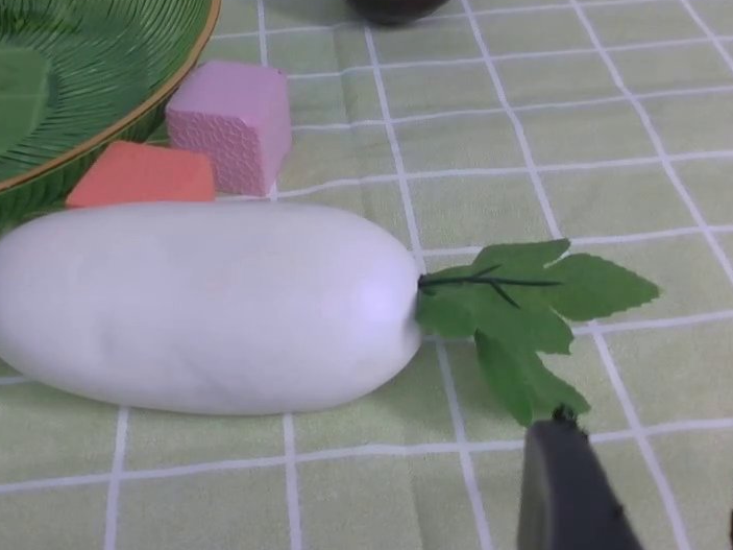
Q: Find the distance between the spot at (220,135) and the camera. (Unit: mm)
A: 327
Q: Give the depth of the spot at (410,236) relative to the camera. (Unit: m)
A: 0.325
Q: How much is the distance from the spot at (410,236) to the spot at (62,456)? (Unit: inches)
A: 5.3
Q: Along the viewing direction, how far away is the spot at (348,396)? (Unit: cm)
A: 26.0
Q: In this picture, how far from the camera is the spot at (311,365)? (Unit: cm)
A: 24.7
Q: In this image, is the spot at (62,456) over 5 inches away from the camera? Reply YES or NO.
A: YES
